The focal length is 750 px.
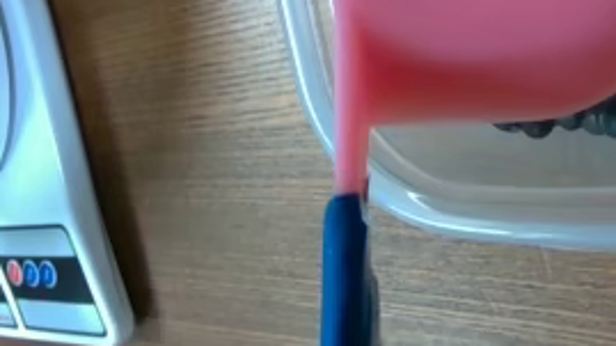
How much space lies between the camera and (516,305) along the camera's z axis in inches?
9.09

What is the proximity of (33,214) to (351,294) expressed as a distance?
289 mm

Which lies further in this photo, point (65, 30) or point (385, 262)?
point (65, 30)

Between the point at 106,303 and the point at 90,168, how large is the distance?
6.1 cm

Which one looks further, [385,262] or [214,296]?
[214,296]

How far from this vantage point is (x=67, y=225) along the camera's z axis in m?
0.323

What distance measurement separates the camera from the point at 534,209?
14.3 centimetres

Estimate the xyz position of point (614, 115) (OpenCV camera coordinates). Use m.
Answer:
(0.070, -0.013, 0.165)

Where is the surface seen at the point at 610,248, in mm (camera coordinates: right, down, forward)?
(57, 14, 136)

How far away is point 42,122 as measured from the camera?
317mm

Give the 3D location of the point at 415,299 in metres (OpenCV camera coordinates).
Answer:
(0.038, 0.043, 0.254)

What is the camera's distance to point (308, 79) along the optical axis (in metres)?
0.165

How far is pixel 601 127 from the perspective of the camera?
0.551ft

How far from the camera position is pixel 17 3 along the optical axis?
30.8 centimetres

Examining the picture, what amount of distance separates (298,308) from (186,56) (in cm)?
10.6

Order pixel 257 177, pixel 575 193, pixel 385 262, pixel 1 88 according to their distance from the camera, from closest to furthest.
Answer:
pixel 575 193, pixel 385 262, pixel 257 177, pixel 1 88

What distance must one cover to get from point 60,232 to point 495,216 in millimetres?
232

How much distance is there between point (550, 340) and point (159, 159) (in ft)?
0.565

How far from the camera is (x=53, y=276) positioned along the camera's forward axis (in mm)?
344

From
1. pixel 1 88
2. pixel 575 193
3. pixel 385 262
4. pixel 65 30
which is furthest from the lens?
pixel 65 30

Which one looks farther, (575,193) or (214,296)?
(214,296)

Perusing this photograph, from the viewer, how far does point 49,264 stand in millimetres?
343

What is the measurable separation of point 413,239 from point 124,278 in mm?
158
